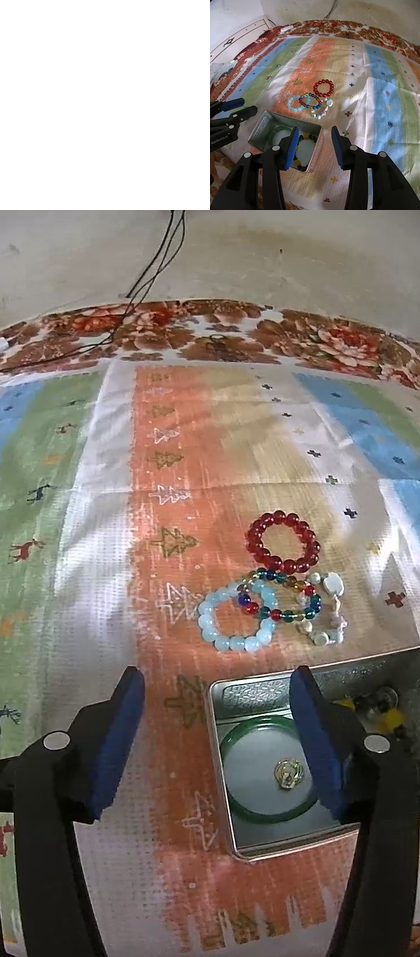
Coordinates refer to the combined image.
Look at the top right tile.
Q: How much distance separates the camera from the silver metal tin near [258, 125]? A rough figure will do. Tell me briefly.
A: The silver metal tin near [258, 125] is at a depth of 20 centimetres.
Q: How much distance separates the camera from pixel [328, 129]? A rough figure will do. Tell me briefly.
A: Pixel [328, 129] is at a depth of 24 centimetres.
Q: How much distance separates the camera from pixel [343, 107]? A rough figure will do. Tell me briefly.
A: Pixel [343, 107] is at a depth of 27 centimetres.
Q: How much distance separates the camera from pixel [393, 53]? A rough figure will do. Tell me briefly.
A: Pixel [393, 53] is at a depth of 47 centimetres.
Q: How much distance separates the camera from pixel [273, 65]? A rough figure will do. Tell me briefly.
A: Pixel [273, 65] is at a depth of 44 centimetres.
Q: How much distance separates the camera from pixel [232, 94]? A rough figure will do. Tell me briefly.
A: Pixel [232, 94] is at a depth of 36 centimetres.
